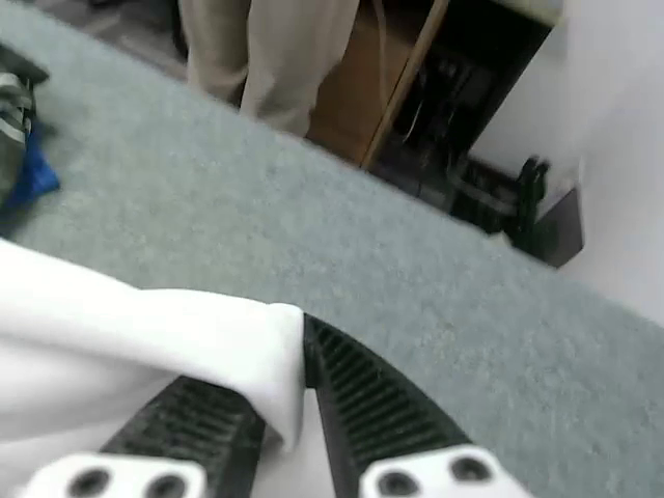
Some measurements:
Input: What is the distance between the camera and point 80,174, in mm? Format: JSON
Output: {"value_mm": 473}
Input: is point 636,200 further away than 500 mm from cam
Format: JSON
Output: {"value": true}
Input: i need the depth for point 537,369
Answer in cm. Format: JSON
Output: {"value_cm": 44.4}
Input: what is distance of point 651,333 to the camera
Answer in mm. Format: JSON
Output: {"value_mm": 494}
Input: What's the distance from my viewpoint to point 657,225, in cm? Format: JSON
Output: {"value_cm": 92.5}
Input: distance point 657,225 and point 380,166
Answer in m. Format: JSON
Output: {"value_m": 0.882}
